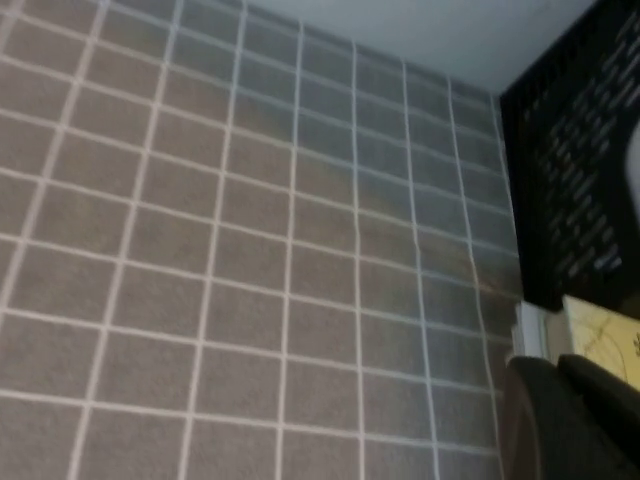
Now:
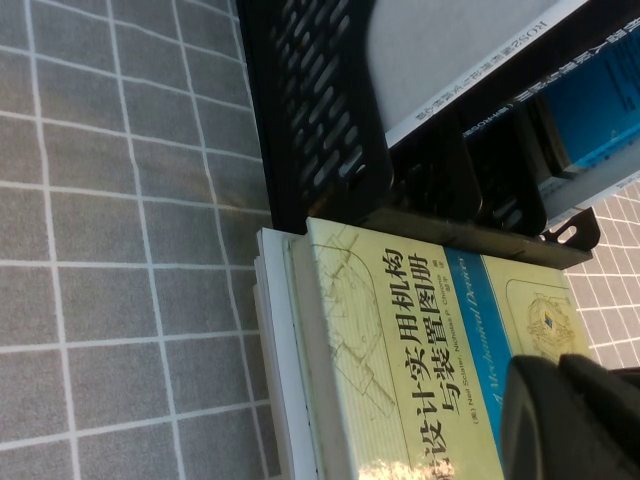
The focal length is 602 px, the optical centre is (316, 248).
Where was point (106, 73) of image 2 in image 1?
[402, 181]
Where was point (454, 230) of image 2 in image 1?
out of view
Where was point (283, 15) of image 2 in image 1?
[546, 142]
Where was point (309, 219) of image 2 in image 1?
[565, 296]
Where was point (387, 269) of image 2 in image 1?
[637, 351]
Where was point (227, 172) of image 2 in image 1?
[488, 260]
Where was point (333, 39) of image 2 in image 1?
[594, 158]
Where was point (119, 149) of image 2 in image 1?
[407, 234]
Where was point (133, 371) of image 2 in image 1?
[407, 400]
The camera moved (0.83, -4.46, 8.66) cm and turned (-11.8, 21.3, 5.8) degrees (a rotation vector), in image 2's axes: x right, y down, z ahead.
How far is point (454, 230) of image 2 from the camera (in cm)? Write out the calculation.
Match in image 1: out of view, so can't triangulate
Depth by eye ≈ 37.7 cm
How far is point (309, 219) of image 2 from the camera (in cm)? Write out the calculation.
Match in image 1: (565, 296)
Lens distortion: small
Corrected for the turn = (565, 296) rotated by (11.8, -21.3, -5.8) degrees = (326, 159)
Shift in y = 159 - 219 = -60 px
Pixels from centre = 159 - 248 = -89 px
Depth = (focal length × move down - pixels from centre × move ahead) / shift = (602 × (-4.46) - (-89) × 8.66) / (-60) = (-2684.92 - (-770.74)) / (-60) = -1914.18 / (-60) = 31.9 cm
